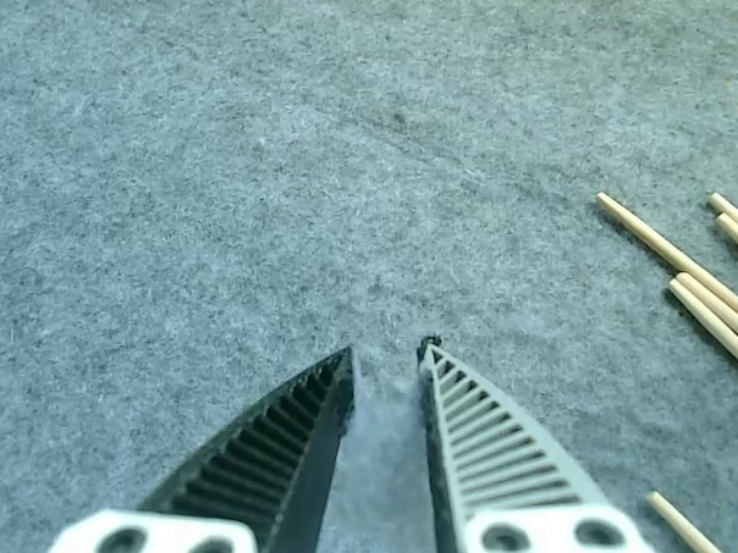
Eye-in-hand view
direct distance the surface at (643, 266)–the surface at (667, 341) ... 1.2 inches
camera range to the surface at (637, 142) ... 9.1 inches
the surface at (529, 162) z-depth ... 9.1 inches
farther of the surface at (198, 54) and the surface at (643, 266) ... the surface at (198, 54)
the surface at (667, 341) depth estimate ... 7.7 inches
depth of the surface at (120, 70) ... 10.4 inches
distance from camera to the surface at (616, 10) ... 10.4 inches
